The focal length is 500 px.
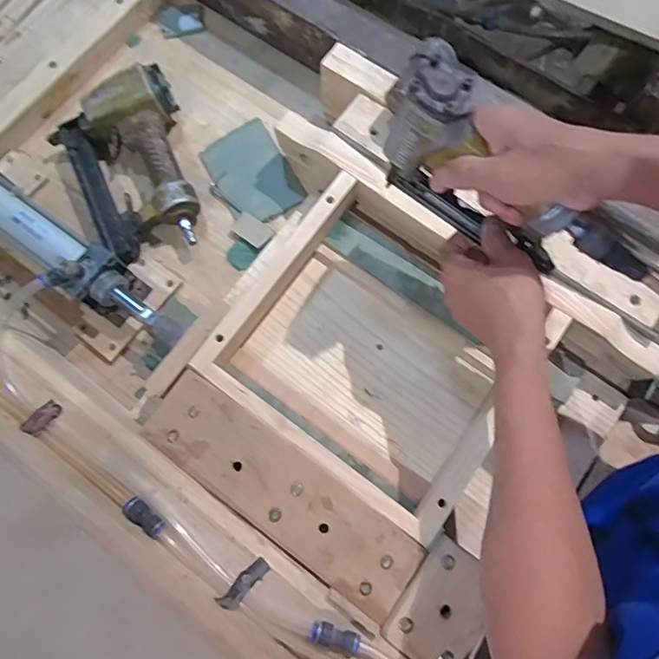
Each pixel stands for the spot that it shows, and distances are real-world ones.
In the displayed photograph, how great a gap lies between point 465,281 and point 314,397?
20.8 centimetres

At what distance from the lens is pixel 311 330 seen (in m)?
0.56

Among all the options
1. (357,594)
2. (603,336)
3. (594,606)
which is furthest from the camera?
(603,336)

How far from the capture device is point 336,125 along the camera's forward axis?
0.56m

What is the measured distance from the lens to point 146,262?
59.4cm

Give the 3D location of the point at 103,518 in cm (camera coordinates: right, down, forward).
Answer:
(-18.5, 15.5, 40.7)

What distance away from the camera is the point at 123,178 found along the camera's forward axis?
2.079ft

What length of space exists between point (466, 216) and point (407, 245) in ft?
0.43

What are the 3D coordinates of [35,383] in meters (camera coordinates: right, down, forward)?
(-0.282, 0.052, 0.476)

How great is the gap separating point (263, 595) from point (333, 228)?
38.5 centimetres

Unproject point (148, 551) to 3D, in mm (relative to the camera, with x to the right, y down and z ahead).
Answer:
(-151, 184, 414)

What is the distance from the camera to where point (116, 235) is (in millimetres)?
584

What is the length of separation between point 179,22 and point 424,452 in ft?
2.16

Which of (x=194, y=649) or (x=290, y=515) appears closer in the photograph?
(x=194, y=649)

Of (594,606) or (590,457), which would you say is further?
(590,457)

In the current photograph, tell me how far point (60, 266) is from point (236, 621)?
36.7 centimetres

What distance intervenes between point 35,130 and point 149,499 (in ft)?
1.68

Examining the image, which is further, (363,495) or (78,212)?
(78,212)

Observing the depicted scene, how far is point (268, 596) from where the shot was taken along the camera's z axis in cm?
43.0

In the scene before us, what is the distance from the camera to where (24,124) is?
0.65 m

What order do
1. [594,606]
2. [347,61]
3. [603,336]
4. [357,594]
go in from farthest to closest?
[347,61] > [603,336] > [357,594] > [594,606]

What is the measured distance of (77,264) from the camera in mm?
504

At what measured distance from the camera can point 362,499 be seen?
1.533 ft
